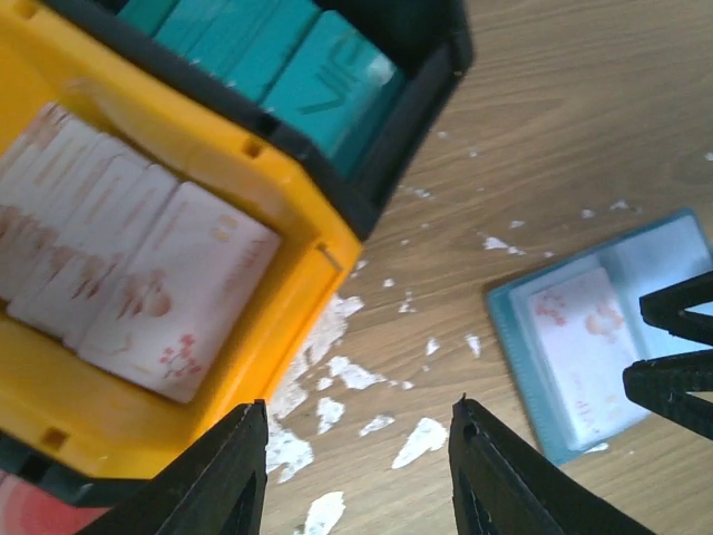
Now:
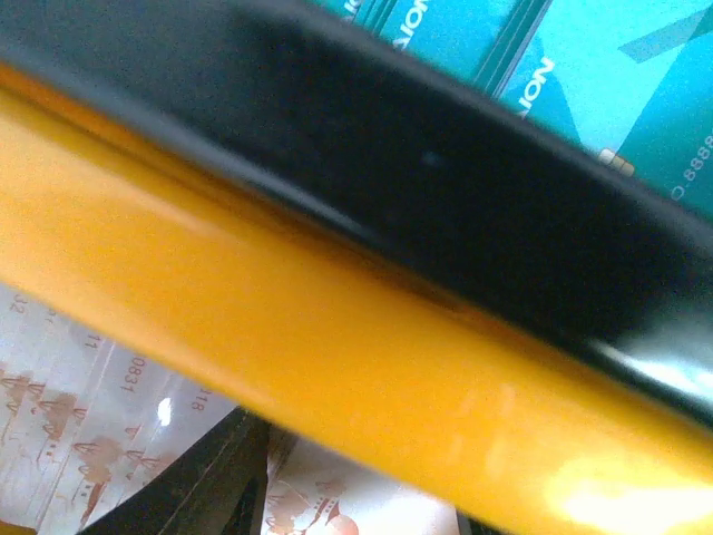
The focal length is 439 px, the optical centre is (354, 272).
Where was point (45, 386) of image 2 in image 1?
[38, 221]
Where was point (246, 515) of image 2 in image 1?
on the gripper
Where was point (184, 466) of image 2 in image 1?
on the gripper
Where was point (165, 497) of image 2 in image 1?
on the gripper
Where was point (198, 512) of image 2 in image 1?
on the gripper
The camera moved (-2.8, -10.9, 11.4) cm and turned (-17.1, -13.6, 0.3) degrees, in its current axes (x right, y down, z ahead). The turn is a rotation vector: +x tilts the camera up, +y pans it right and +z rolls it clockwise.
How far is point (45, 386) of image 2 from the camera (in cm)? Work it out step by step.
Same point in image 1: (38, 221)
Lens distortion: small
With the camera's turn undone = (38, 221) rotated by (17.1, 13.6, -0.3) degrees = (158, 96)
Shift in y = 96 - 386 = -290 px
Pixels from centre = 96 - 272 = -176 px
Depth = (focal length * move down - pixels from centre * move ahead) / shift = (439 * (-10.9) - (-176) * 11.4) / (-290) = (-4785.1 - (-2006.4)) / (-290) = -2778.7 / (-290) = 9.6 cm
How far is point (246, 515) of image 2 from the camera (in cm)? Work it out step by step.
Same point in image 1: it moves with the camera, so can't triangulate
Depth by eye: about 8.2 cm
